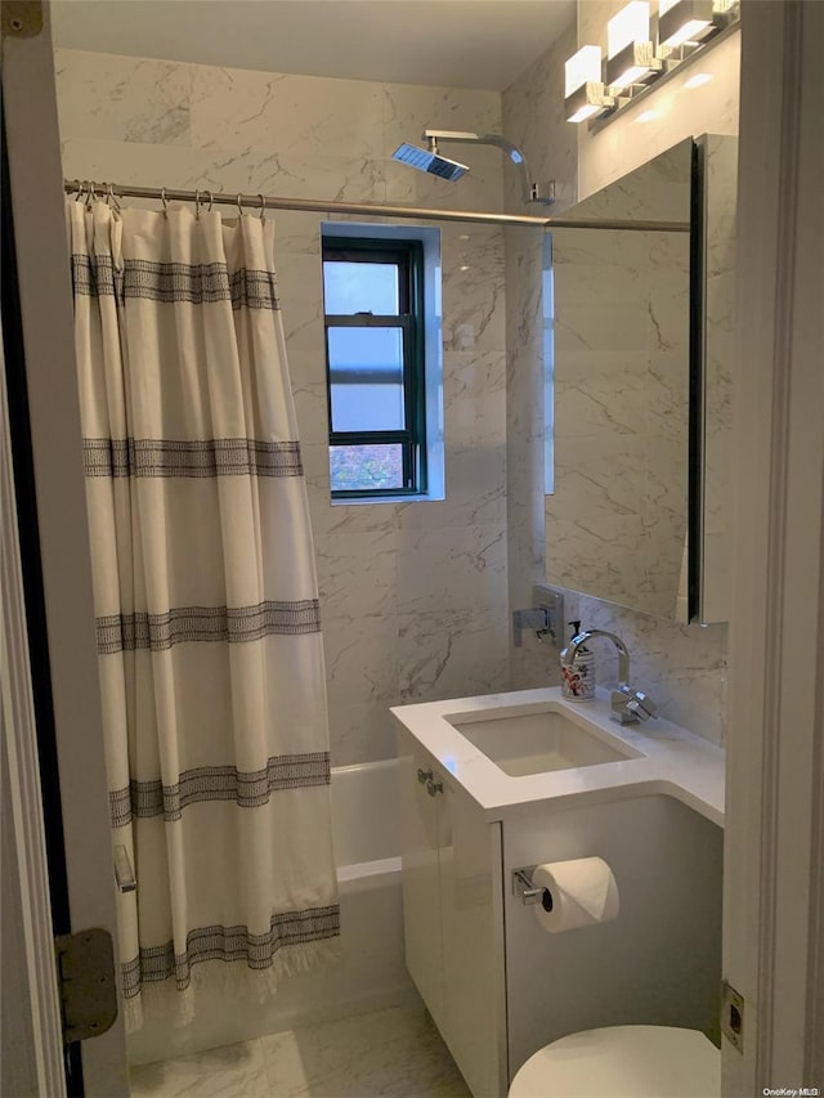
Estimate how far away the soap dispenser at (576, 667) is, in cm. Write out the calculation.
Endpoints: (576, 620), (580, 700)
Actual span ≈ 21.0 cm
Span in the image = √((580 - 576)² + (700 - 620)²) = 80 px
Focal length ≈ 830 px
Distance from the camera = focal length · actual span / span in the image = 830 · 21.0 / 80 = 217.9 cm
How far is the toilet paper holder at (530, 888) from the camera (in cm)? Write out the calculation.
Endpoints: (531, 867), (531, 905)
Actual span ≈ 7.4 cm
Span in the image = 905 - 867 = 38 px
Distance from the camera = focal length · actual span / span in the image = 830 · 7.4 / 38 = 161.6 cm
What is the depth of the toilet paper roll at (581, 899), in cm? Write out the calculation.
Endpoints: (535, 908), (619, 894)
Actual span ≈ 15.9 cm
Span in the image = √((619 - 535)² + (908 - 894)²) = 85 px
Distance from the camera = focal length · actual span / span in the image = 830 · 15.9 / 85 = 155.3 cm
